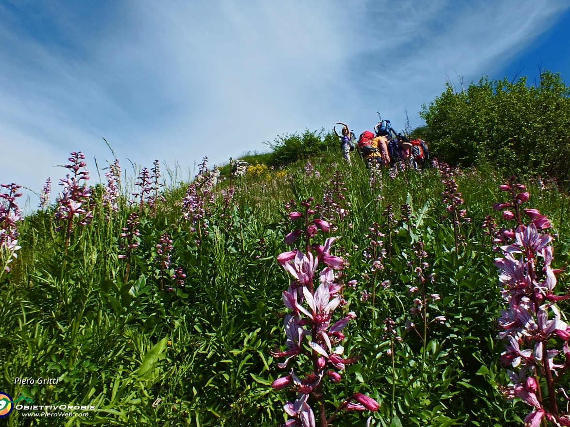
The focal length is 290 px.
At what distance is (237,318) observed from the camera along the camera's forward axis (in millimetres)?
2135

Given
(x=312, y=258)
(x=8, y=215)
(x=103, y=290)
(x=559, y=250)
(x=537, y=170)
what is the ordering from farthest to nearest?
(x=537, y=170) > (x=8, y=215) > (x=559, y=250) > (x=103, y=290) > (x=312, y=258)

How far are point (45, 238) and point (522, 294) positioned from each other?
410 cm

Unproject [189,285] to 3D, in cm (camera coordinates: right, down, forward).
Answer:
(-83, 63, 255)

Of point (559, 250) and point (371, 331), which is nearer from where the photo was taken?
point (371, 331)

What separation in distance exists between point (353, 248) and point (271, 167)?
21.3 metres

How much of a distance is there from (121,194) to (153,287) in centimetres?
168

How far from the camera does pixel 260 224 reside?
3.17 m

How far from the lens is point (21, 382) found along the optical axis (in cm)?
137

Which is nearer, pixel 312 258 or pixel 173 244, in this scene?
pixel 312 258

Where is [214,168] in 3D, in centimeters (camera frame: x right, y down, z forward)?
(-132, -84, 546)

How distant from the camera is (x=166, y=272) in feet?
8.49

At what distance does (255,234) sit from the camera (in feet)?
9.82

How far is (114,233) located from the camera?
3.42 metres

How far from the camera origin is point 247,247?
275 centimetres

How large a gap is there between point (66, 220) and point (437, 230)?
398cm

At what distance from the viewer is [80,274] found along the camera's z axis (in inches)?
83.3

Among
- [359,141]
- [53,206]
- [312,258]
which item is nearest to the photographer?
[312,258]

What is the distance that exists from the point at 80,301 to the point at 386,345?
202 cm

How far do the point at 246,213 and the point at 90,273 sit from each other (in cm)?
168

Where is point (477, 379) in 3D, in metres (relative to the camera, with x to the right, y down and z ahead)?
(1.24, 1.07, 1.87)

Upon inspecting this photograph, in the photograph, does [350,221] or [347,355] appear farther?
[350,221]

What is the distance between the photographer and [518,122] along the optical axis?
18524 millimetres
